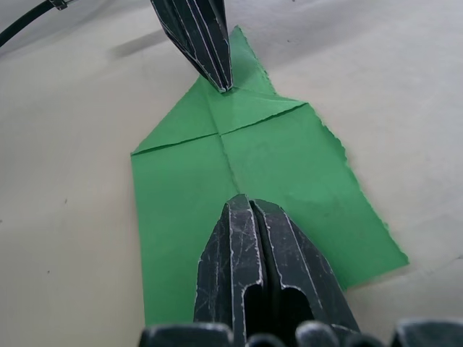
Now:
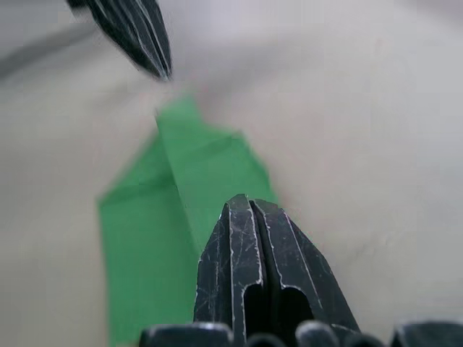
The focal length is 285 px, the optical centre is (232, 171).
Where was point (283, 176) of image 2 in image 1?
[360, 120]
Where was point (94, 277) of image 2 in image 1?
[129, 240]
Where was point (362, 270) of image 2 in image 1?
out of view
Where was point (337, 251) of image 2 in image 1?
[443, 218]
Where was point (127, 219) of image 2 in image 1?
[165, 174]
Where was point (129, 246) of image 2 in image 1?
[168, 205]
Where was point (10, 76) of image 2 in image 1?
[35, 21]
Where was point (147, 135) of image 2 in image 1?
[185, 77]
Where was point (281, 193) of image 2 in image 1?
[360, 141]
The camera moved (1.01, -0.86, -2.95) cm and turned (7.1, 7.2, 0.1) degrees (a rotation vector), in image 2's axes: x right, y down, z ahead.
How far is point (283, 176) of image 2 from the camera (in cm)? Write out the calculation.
Match in image 1: (360, 120)
Lens distortion: small
With the camera's turn undone = (360, 120) rotated by (-7.1, -7.2, -0.1) degrees = (318, 157)
Disparity in x = 318 - 283 = 35 px
Pixels from centre = 318 - 232 = 86 px
Depth = (focal length * move right - pixels from centre * move ahead) / disparity = (285 * 1.01 - 86 * (-2.95)) / 35 = (287.85 - (-253.7)) / 35 = 541.55 / 35 = 15.5 cm
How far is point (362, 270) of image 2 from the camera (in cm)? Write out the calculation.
Match in image 1: out of view, so can't triangulate
Estimated depth ≈ 12.0 cm
